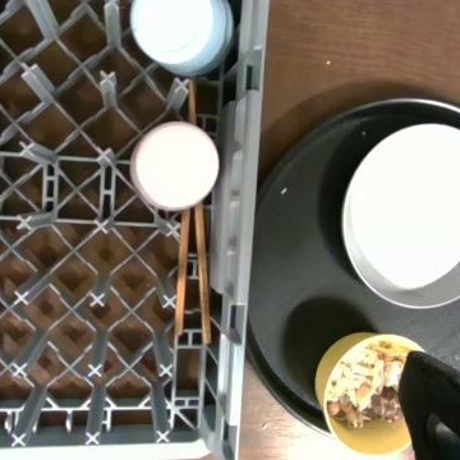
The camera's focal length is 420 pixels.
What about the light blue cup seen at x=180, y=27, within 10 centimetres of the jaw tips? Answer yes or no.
No.

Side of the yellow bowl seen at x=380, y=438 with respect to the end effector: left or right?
Right, I think.

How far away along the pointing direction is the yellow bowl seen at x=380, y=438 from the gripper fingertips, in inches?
Estimated 7.9 inches.

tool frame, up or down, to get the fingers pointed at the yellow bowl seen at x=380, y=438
It's down in the gripper's frame.

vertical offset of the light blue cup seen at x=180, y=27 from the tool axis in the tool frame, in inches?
Move 2.9 inches up.

